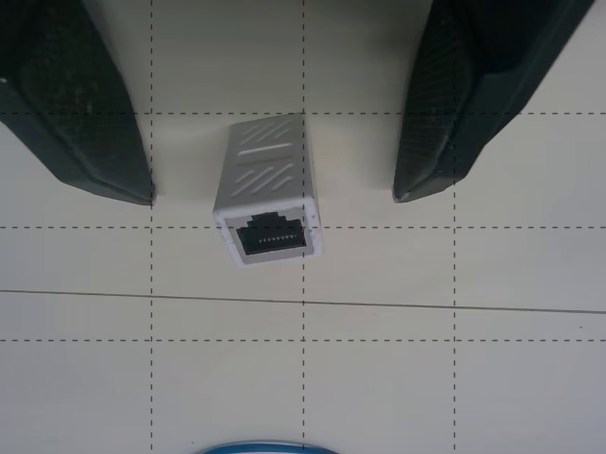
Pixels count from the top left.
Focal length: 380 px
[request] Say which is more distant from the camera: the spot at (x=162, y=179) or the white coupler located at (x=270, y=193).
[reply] the spot at (x=162, y=179)
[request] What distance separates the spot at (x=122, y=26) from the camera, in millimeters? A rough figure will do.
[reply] around 80 millimetres
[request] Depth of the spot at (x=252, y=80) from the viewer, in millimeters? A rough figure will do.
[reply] around 90 millimetres
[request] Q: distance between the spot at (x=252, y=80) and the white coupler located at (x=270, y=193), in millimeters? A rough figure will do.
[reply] around 30 millimetres
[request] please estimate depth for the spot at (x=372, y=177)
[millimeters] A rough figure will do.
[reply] around 105 millimetres
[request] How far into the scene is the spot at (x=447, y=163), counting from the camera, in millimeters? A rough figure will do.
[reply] around 70 millimetres
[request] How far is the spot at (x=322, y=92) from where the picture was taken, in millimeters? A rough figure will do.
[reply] around 91 millimetres
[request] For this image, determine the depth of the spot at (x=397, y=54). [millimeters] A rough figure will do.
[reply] around 85 millimetres
